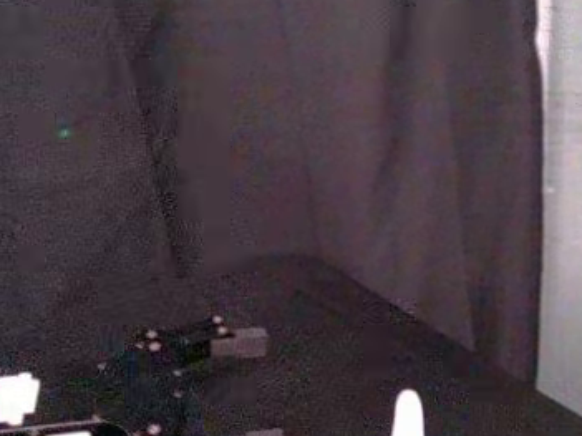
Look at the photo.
By my estimate, point (209,252) is 0.87 metres from the camera.
The picture puts point (569,25) at a depth of 0.78 metres.
In camera coordinates, point (373,65) has a depth of 0.83 metres.
